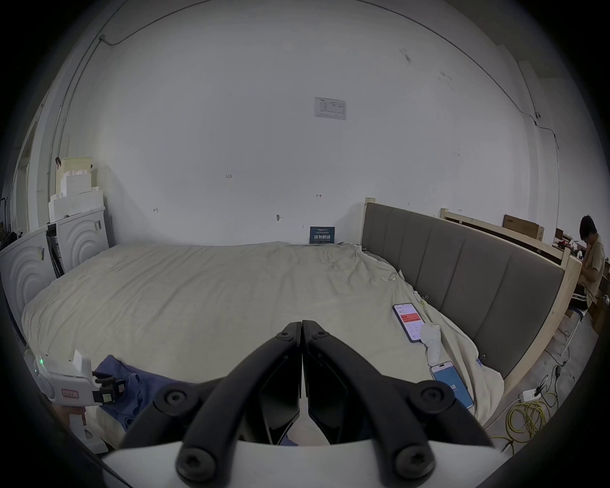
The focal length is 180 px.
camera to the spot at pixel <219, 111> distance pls 93.1 cm
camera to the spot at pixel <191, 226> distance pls 114.3 cm
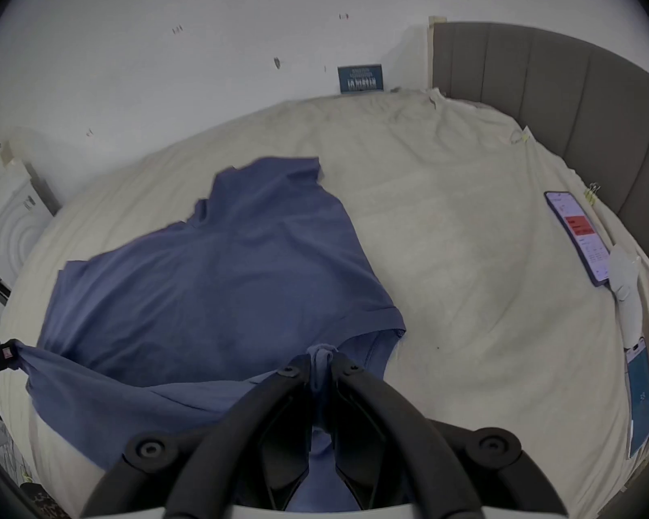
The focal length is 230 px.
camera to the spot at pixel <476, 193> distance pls 25.8 cm
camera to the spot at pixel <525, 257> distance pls 19.0 cm
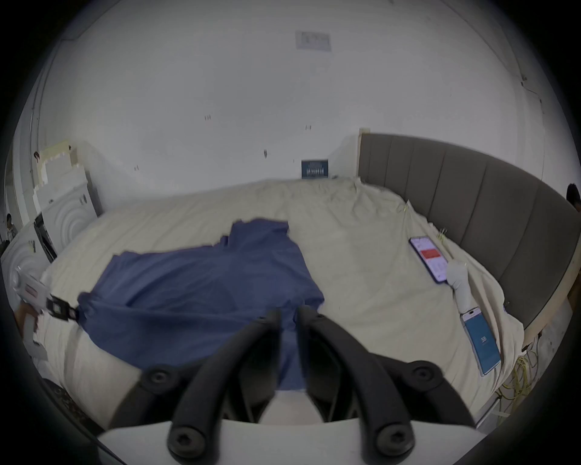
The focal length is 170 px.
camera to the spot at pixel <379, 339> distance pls 22.1 cm
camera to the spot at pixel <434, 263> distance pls 32.9 cm
